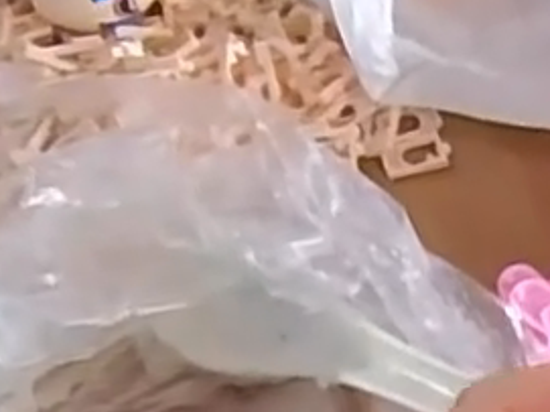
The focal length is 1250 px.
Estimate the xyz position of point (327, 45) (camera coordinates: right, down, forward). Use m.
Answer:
(0.018, -0.054, 0.422)

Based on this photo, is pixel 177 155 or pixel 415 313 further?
pixel 177 155

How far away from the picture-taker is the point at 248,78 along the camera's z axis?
16.46 inches

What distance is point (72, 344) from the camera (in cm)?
35.2

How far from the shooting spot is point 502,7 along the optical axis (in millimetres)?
438

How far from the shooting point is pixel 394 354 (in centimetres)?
33.9

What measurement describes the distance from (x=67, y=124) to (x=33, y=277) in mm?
87

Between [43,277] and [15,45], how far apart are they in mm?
115

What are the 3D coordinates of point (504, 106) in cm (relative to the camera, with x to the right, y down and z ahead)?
(7.6, -3.3, 41.2)

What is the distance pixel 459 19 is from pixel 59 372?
18.3 centimetres

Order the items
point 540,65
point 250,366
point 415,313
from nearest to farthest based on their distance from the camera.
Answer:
1. point 415,313
2. point 250,366
3. point 540,65

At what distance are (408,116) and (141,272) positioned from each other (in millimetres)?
111

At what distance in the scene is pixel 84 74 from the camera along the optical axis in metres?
0.431

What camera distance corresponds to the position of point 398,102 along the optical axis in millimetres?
414

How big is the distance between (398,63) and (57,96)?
0.115m

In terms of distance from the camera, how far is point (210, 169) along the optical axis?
36.5 cm

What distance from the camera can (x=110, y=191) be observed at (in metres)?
0.347

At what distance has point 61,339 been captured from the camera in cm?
35.0

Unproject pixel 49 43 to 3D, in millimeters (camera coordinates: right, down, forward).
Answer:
(-78, -57, 437)

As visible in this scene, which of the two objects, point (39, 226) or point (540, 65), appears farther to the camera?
point (540, 65)

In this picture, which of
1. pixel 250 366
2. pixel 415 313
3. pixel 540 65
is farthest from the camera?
pixel 540 65

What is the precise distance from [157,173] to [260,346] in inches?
2.31
